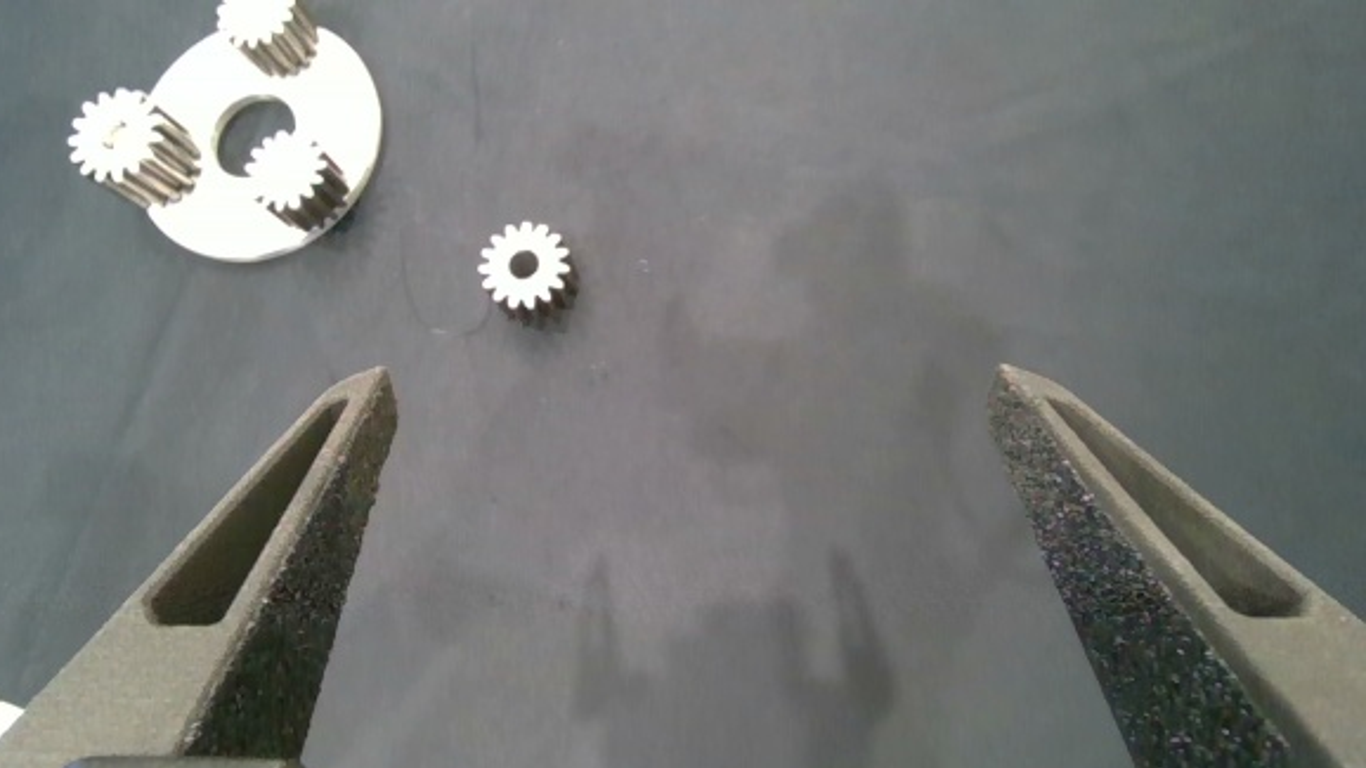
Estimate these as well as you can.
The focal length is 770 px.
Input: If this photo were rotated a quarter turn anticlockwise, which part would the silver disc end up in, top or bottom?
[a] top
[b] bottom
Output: b
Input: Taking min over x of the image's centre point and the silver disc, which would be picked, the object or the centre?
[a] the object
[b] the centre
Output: a
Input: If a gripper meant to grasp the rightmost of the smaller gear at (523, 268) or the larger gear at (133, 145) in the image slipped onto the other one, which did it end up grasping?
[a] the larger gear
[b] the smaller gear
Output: a
